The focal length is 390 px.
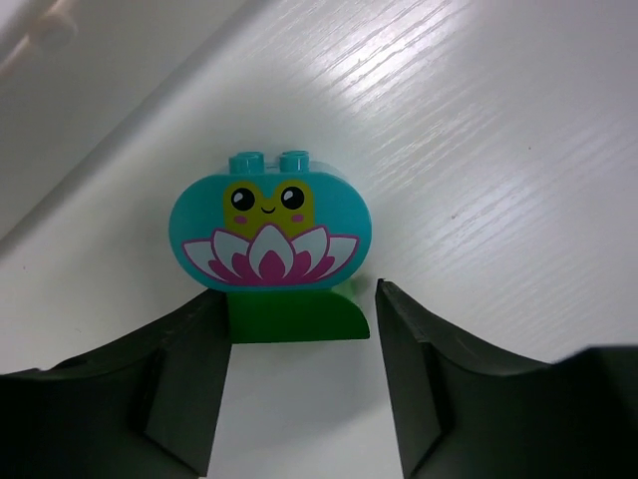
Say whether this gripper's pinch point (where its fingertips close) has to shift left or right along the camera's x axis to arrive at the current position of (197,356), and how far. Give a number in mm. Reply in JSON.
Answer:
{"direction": "left", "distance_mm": 27}

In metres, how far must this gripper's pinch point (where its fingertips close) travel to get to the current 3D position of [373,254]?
0.031

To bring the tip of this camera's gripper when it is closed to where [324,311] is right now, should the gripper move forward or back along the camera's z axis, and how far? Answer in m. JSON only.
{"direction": "back", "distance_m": 0.018}

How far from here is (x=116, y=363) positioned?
2.83 inches

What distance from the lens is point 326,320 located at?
0.432 ft

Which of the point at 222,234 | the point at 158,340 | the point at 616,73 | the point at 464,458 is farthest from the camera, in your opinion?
the point at 616,73

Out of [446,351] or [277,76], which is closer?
[446,351]

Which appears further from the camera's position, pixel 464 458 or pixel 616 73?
pixel 616 73

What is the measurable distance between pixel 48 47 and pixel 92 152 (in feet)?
0.116

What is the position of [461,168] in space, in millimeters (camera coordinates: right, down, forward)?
(53, -28, 150)

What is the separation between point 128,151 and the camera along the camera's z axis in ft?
0.472

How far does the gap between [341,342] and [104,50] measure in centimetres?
14.2

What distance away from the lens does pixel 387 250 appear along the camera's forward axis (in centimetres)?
15.8

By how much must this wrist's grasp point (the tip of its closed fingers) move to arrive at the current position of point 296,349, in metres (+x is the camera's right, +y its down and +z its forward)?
(-0.005, 0.029, 0.022)

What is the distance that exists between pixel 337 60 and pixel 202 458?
0.133 metres

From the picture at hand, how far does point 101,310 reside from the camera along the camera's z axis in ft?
0.532

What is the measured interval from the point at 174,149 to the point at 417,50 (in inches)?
3.71

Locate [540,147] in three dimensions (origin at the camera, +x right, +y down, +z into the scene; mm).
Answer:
(83, -35, 148)

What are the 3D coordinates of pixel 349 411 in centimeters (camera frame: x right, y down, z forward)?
(1.2, 8.0, 18.1)

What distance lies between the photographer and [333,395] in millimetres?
178

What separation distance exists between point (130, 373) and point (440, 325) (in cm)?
6.9

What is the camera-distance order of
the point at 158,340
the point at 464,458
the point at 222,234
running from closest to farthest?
the point at 464,458 → the point at 158,340 → the point at 222,234

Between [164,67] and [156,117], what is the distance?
1.8cm

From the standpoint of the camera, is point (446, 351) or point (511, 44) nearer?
point (446, 351)

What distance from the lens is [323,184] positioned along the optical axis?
118mm

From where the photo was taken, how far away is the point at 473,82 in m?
0.141

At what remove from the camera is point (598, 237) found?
0.160 metres
